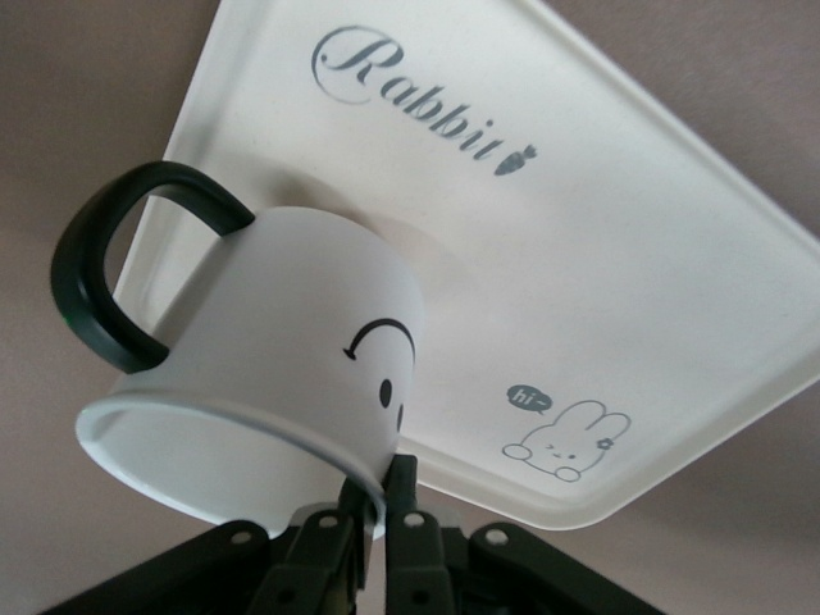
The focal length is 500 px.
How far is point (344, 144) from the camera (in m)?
0.183
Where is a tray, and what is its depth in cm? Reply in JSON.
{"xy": [622, 295], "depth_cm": 22.3}
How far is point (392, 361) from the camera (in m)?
0.158
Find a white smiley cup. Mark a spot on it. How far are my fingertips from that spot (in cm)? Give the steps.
Where the fingertips would meet: at (382, 500), depth ≈ 16.4 cm
White smiley cup: at (263, 393), depth ≈ 12.0 cm
Forward = object depth - fingertip depth = 12.0 - 16.4 = -4.4 cm
Right of the fingertips ≈ -2.6 cm
Down from the fingertips ≈ -4.3 cm
Total distance = sqrt(forward^2 + right^2 + down^2) = sqrt((-4.4)^2 + (-2.6)^2 + (-4.3)^2) = 6.7 cm
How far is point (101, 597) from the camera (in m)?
0.091
